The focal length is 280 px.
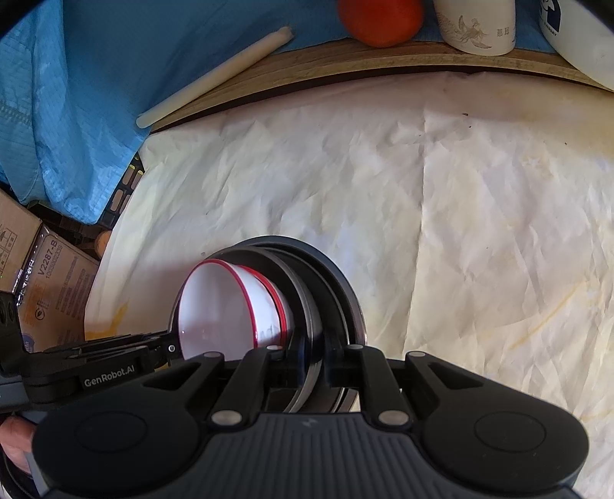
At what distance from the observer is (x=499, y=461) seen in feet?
0.115

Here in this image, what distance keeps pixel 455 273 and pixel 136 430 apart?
192 millimetres

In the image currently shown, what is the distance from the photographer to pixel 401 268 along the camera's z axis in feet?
0.638

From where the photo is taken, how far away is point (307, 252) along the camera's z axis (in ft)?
0.615

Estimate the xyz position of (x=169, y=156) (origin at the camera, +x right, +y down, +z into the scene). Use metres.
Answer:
(-0.214, -0.167, 0.371)

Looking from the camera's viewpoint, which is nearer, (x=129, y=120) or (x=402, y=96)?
(x=402, y=96)

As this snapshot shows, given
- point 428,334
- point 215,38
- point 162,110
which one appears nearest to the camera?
point 428,334

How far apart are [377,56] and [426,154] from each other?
3.68 inches

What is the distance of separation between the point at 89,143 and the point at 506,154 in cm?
47.5

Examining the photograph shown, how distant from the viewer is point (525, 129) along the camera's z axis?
0.172m

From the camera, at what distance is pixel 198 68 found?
0.270 meters

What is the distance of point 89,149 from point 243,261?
32.9 cm

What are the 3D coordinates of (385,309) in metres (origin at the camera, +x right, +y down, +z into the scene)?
(0.052, 0.030, 0.191)

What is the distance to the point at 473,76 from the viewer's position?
0.185 meters

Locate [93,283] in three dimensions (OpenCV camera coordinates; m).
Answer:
(-0.309, 0.024, 0.317)

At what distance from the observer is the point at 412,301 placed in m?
0.185

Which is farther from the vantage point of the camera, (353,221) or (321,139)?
(321,139)

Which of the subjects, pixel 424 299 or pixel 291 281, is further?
pixel 424 299

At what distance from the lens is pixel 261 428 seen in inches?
2.05

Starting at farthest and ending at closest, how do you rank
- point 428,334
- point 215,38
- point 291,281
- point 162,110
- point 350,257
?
1. point 162,110
2. point 215,38
3. point 350,257
4. point 428,334
5. point 291,281

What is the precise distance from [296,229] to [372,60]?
0.161m

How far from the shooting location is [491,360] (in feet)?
0.492

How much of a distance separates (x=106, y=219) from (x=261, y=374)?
0.412m
